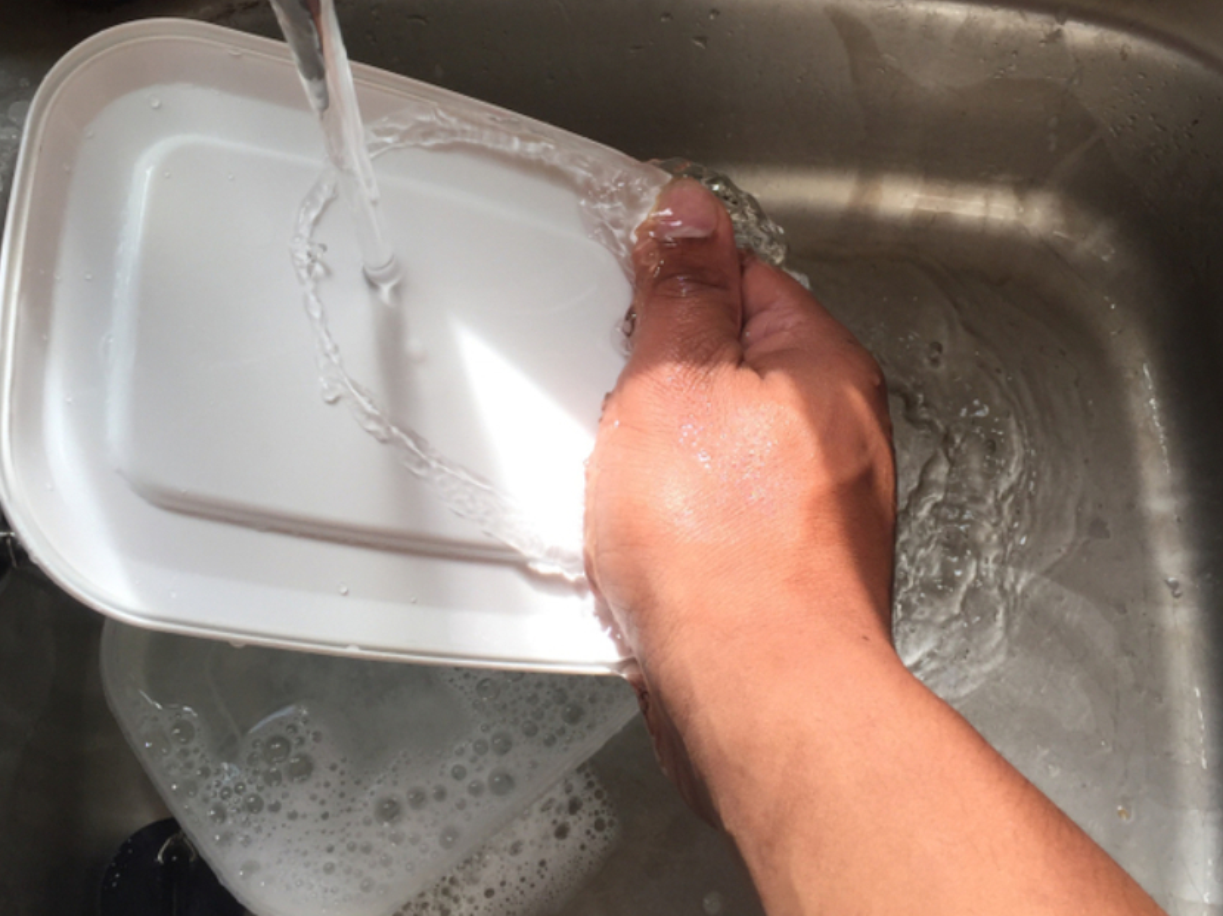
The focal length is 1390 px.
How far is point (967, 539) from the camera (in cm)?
49.6
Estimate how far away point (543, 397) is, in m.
0.391
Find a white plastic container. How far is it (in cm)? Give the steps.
Pixel: (227, 362)
Opposite edges: (21, 149), (617, 657)
Size in the image = √((617 − 21)² + (657 − 149)²) = 783 px
Actual size ≈ 21.0 cm
Distance from the camera = focal length × actual size ÷ size in the image = 1390 × 21.0 ÷ 783 = 37.3 cm
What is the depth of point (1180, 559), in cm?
49.1
